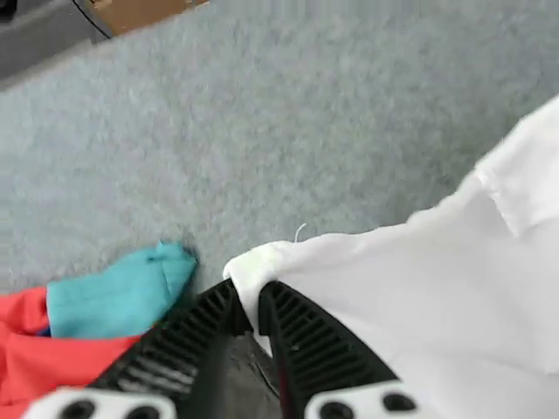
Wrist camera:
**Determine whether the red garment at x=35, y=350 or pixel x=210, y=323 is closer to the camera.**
Pixel x=210, y=323.

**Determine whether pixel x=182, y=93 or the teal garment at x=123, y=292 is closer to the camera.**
The teal garment at x=123, y=292.

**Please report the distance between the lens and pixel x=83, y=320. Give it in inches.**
12.0 inches.

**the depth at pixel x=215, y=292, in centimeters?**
11.6 centimeters.

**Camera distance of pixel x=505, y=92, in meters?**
0.301 meters.

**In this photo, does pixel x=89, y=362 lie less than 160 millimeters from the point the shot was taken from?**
No.

